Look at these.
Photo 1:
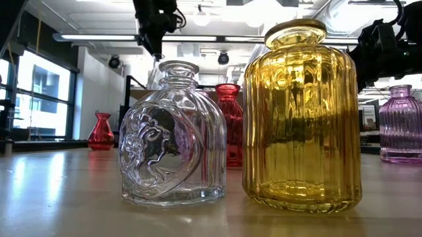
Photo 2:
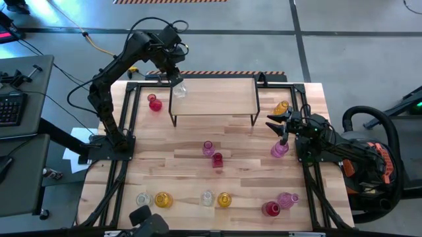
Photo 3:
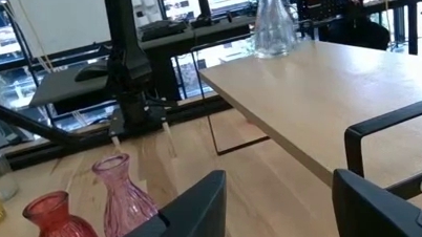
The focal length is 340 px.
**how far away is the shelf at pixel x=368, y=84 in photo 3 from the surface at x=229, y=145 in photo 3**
13.1 in

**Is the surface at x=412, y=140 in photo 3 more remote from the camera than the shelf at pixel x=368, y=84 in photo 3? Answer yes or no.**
no

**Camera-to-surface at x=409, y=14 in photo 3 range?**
111.2 in

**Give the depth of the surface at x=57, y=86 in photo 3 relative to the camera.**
46.5 in

